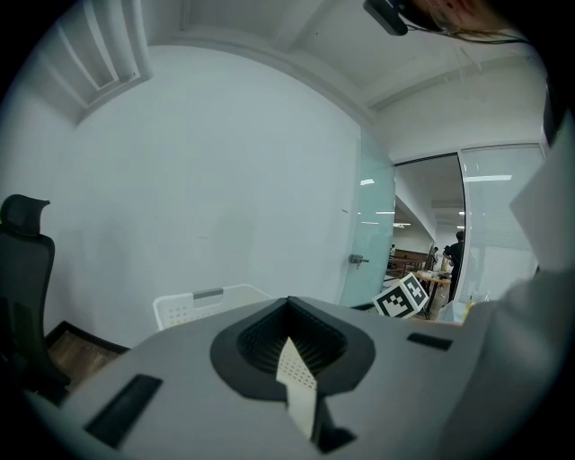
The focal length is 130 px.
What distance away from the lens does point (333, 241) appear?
113.8cm

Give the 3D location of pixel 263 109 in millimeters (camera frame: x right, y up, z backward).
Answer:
(-174, 859, -770)

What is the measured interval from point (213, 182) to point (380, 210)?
1631 millimetres

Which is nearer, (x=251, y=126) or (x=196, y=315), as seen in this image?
(x=196, y=315)

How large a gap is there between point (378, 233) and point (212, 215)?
5.252 ft

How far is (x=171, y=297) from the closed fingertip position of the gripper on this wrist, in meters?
0.281

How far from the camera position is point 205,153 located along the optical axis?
647 millimetres

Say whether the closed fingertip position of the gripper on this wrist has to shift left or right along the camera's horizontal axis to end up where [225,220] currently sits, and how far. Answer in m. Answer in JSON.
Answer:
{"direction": "left", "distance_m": 0.369}

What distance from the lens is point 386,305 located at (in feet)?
0.616

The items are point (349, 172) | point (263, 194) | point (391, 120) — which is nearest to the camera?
point (263, 194)

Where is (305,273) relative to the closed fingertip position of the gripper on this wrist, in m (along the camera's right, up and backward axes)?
(0.122, -0.286, -0.908)

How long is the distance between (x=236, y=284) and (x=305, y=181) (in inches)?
33.42

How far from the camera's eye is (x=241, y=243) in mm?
785

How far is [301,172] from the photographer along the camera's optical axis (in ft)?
3.095

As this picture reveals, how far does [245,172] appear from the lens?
76.7 centimetres

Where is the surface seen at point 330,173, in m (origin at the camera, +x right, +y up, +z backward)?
(0.355, 0.474, -1.074)

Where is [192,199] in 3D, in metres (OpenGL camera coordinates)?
(-0.520, 0.163, -0.643)

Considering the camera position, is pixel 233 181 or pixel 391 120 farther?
pixel 391 120

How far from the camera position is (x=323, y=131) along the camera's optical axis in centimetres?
102.5

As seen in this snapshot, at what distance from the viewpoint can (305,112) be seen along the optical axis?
92.9cm

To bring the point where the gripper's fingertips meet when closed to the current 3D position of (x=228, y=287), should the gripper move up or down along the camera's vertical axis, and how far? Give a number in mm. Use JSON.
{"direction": "down", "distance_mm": 105}

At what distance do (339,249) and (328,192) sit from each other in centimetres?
51.0

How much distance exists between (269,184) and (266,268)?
0.545 m

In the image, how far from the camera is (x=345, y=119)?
3.793ft

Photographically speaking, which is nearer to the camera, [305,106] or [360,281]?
[305,106]

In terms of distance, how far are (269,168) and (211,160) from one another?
14.19 inches

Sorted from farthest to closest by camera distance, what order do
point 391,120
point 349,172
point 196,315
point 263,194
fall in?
point 391,120 > point 349,172 > point 263,194 > point 196,315
